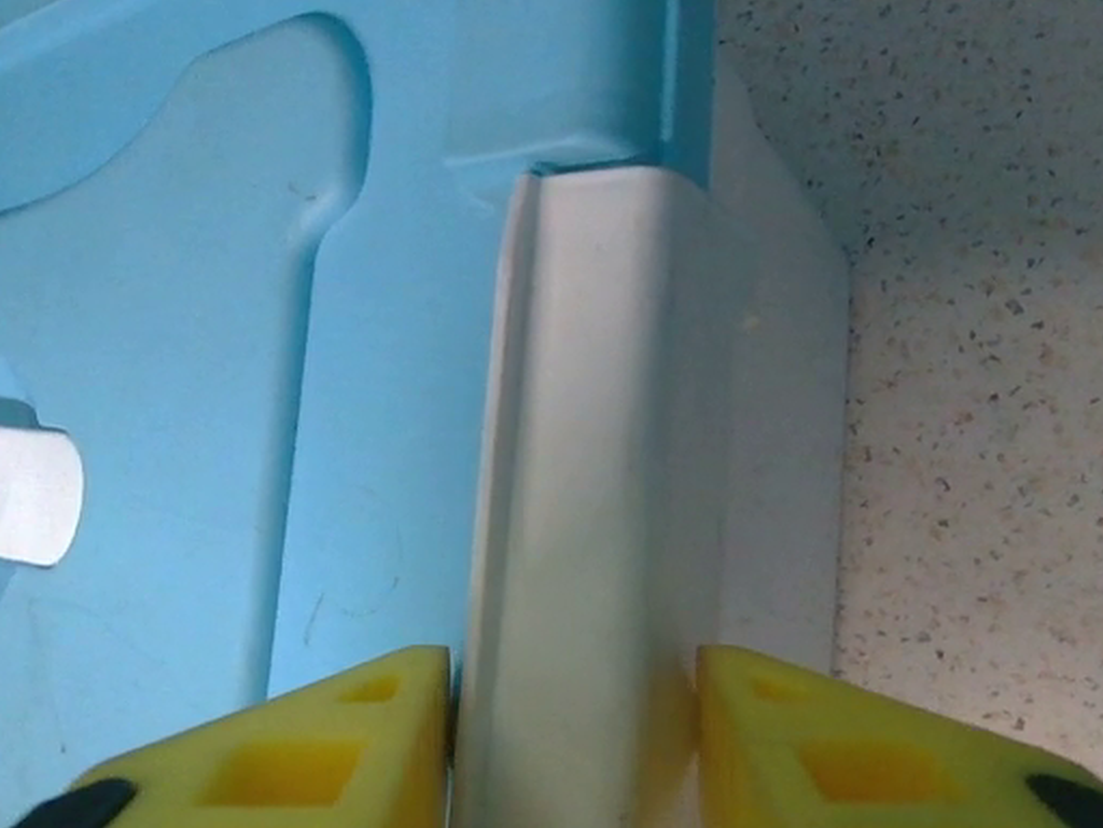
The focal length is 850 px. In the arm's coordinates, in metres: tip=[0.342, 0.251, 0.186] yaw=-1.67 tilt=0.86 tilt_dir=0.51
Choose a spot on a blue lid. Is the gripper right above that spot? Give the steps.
Blue lid: pixel (197, 158)
Spot straight below the gripper: (573, 690)
Gap right in the image ≈ -0.066 m
Gap up in the image ≈ 0.080 m
Image right, in the arm's axes = (cos(yaw), sin(yaw)) = (cos(-1.67), sin(-1.67)) = (-0.099, -0.995)
Image up, in the arm's axes = (-sin(yaw), cos(yaw)) = (0.995, -0.099)
Move = gap right · image right + gap up · image up = -0.066 · (-0.099, -0.995) + 0.080 · (0.995, -0.099) = (0.086, 0.058) m
Target = tip + move = (0.342, 0.251) + (0.086, 0.058) = (0.428, 0.309) m
Length of the move = √(0.086² + 0.058²) = 0.104 m
Lined up (within 0.02 m)? 0.104 ≥ 0.02, so no
